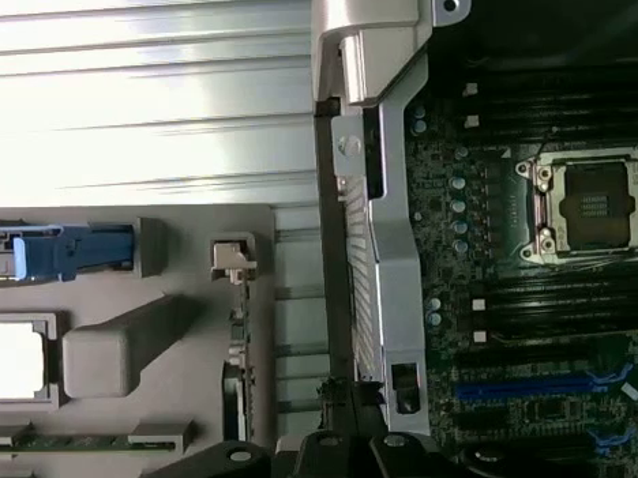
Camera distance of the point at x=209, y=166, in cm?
36.9 centimetres.
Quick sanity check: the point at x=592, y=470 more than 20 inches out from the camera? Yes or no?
No.
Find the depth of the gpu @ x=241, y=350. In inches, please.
It's 11.6 inches away.
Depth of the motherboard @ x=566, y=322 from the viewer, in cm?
Estimated at 35.2 centimetres.
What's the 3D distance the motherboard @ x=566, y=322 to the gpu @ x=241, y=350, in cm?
They're about 21.4 centimetres apart.
